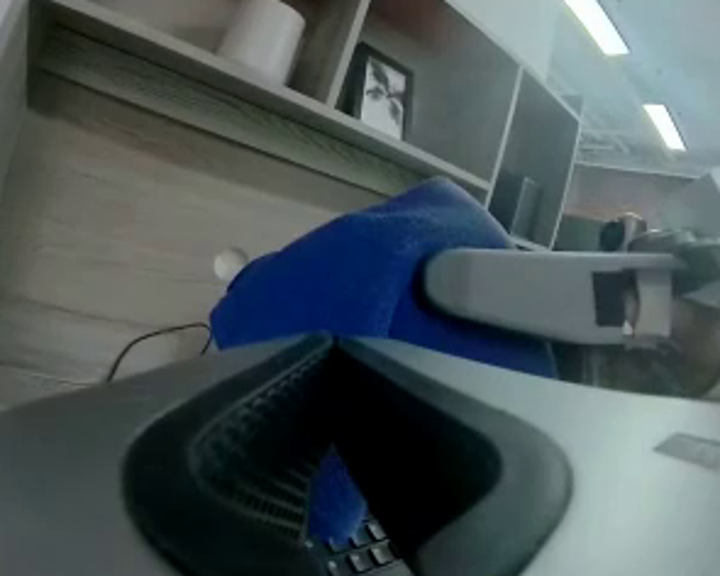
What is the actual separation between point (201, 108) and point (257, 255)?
22.5 cm

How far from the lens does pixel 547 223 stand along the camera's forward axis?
2.366 feet

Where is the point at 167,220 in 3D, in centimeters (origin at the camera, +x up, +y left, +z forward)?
(7.6, 24.9, 43.6)

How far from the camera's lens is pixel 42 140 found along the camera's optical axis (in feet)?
1.02

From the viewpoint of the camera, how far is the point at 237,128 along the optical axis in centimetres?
41.5

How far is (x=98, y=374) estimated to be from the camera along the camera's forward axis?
34.5 cm

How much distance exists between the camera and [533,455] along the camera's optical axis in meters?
0.07

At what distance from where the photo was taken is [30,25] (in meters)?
0.19

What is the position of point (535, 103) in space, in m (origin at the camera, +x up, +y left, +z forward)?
(0.340, -0.358, 0.628)

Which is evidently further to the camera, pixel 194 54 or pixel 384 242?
pixel 194 54

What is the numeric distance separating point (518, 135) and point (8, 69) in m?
0.88

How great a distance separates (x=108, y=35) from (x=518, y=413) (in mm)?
419

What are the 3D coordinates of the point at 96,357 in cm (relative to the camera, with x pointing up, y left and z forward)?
(-9.4, 28.3, 36.5)

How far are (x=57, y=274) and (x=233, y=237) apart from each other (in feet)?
0.78

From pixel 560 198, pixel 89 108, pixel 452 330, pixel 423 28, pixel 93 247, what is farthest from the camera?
pixel 560 198

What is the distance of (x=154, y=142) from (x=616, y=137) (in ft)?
18.00

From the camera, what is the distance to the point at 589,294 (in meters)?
0.13

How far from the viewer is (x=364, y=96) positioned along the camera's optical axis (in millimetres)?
478

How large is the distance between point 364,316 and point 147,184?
402 millimetres

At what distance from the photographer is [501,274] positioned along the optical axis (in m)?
0.14

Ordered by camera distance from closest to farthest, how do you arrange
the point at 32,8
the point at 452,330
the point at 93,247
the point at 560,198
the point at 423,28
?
1. the point at 452,330
2. the point at 32,8
3. the point at 93,247
4. the point at 423,28
5. the point at 560,198

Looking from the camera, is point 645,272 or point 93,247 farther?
point 93,247
